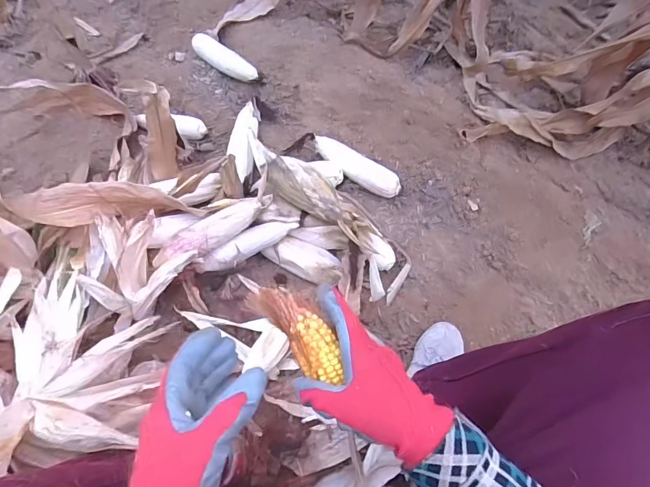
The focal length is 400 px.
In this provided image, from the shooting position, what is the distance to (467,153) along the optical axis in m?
0.82

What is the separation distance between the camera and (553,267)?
76.2cm

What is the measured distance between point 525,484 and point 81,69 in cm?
119.6

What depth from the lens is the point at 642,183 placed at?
89.9 cm

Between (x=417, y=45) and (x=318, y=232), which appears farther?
(x=417, y=45)

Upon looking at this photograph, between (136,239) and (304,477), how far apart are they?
468mm

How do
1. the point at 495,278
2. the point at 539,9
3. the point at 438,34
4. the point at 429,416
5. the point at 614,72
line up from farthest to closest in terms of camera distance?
the point at 539,9 > the point at 438,34 > the point at 614,72 > the point at 495,278 > the point at 429,416

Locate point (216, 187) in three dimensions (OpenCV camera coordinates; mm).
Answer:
(-231, -121, 860)

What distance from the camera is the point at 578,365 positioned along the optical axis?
397 millimetres

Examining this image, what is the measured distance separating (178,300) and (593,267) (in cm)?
79.0

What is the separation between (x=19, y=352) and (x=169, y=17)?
0.97 m

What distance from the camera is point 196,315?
2.297ft

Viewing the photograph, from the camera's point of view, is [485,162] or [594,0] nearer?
[485,162]

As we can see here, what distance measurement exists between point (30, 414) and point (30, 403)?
16 mm

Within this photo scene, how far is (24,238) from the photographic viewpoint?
75.1cm

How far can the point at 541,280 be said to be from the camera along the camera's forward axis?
0.76m

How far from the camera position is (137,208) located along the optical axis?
756 mm

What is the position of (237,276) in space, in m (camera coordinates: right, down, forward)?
(-0.165, 0.063, 0.762)

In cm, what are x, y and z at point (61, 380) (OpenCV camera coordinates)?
(-34.6, 18.0, 52.8)

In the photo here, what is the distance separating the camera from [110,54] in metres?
1.10

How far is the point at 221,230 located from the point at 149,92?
0.962 feet

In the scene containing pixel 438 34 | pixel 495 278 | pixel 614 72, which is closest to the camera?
pixel 495 278

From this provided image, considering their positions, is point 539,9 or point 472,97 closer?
point 472,97
